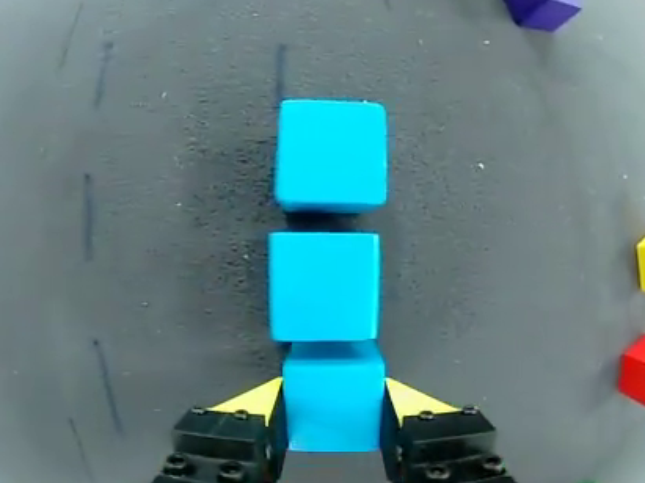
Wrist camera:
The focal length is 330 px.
> What does the blue cube located at 333,141 measure across in mm? A rough figure will do. Format: JSON
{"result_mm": 30}
> What's the distance from my viewpoint to the blue cube located at 333,141 in mm? A rough figure will do. Format: JSON
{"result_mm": 87}
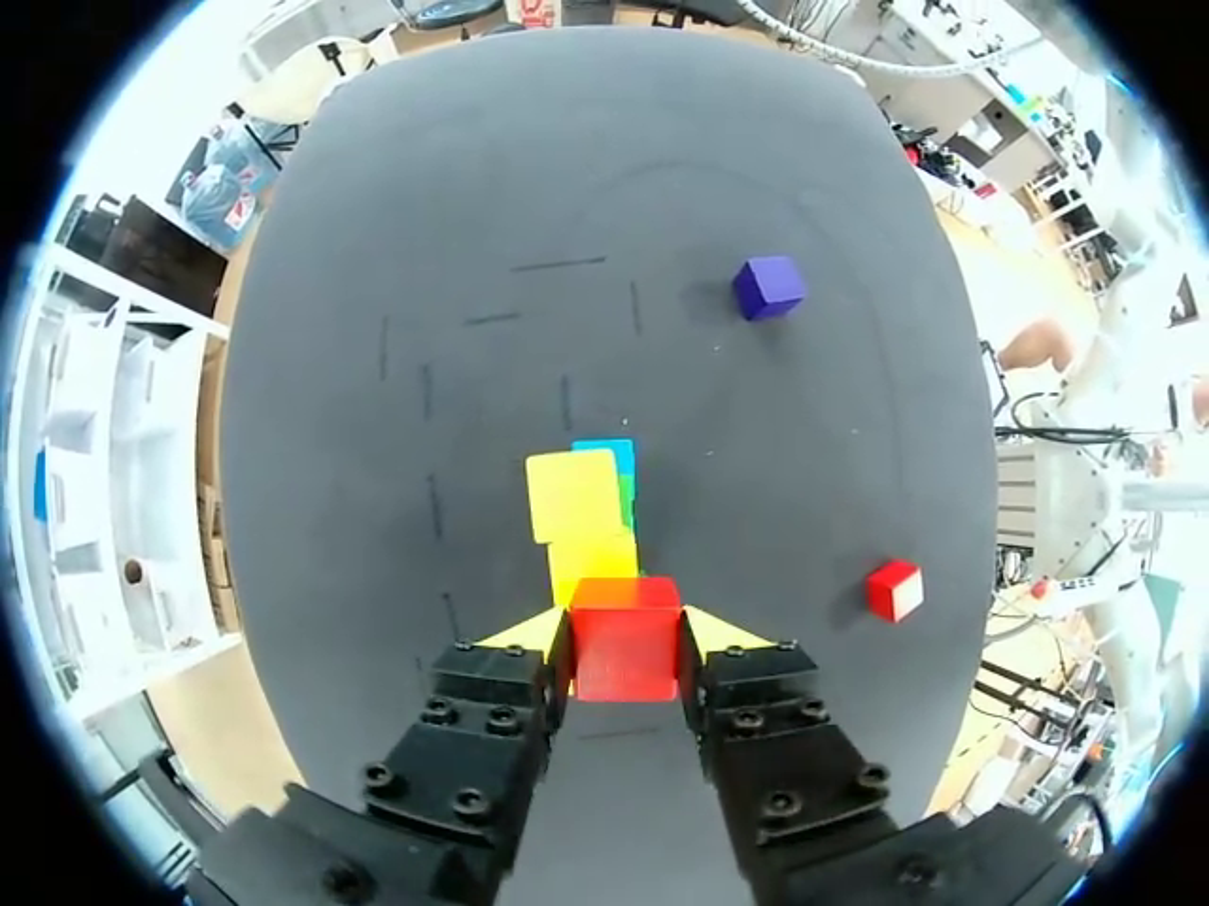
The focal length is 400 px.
> What does the yellow cube located at 573,486 measure across in mm? A rough figure will do. Format: JSON
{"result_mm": 31}
> What's the distance from my viewpoint to the yellow cube located at 573,486 in mm? A rough figure will do. Format: JSON
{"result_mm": 134}
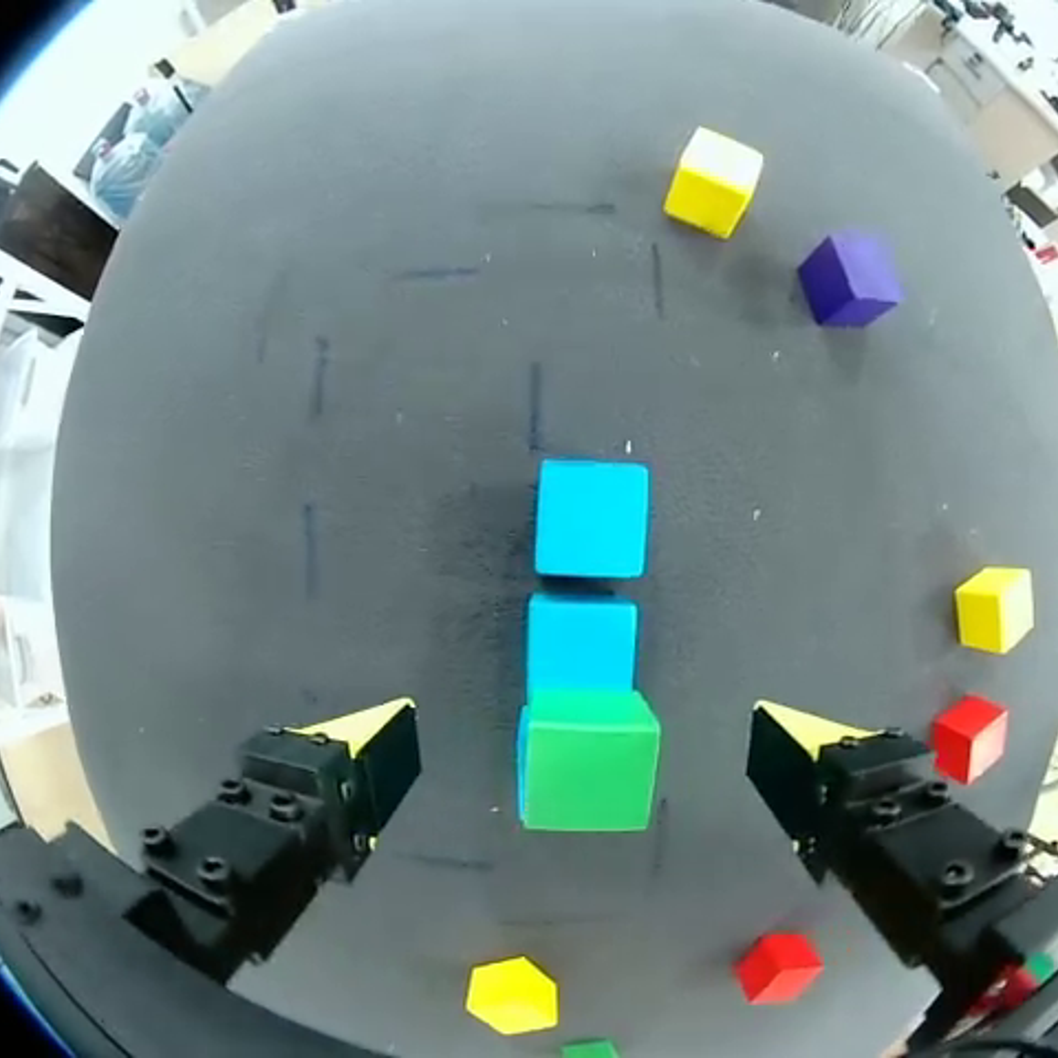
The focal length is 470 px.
> What's the distance from my viewpoint to the blue cube located at 591,519 in mm? A rough figure will do. Format: JSON
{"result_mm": 127}
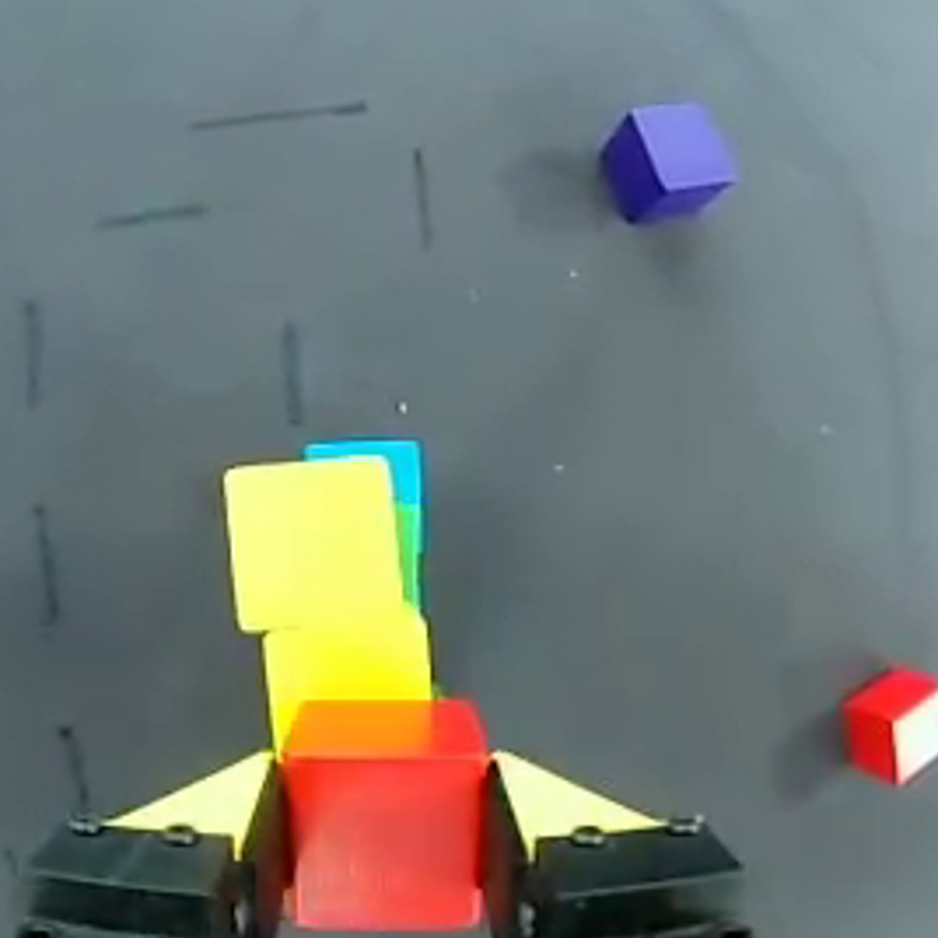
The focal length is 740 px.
> What's the distance from my viewpoint to the yellow cube located at 313,523 in mm? A rough figure will do. Format: JSON
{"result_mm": 133}
